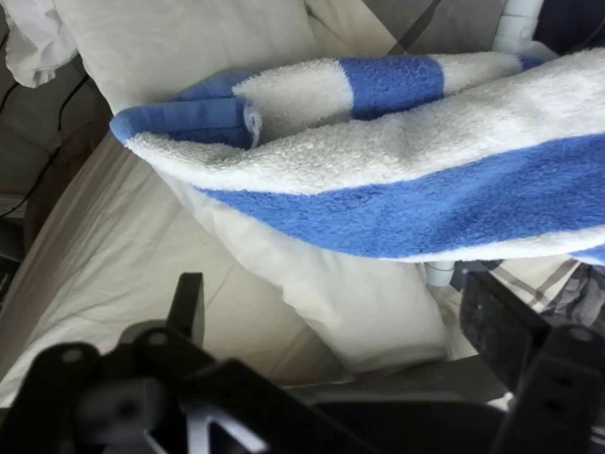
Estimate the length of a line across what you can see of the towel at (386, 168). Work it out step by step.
Physical size ~ 13.9 cm
Endpoints: (386, 56), (386, 258)
Apparent size = 258 - 56 = 202 px
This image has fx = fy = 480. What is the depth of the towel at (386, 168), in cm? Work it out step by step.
Distance = focal length * physical size / apparent size = 480 * 13.9 / 202 = 33.0 cm
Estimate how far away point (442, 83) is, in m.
0.330
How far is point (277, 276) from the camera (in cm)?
36.8
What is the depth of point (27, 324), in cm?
51.3
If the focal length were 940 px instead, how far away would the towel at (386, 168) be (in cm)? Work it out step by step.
Distance = focal length * physical size / apparent size = 940 * 13.9 / 202 = 64.7 cm
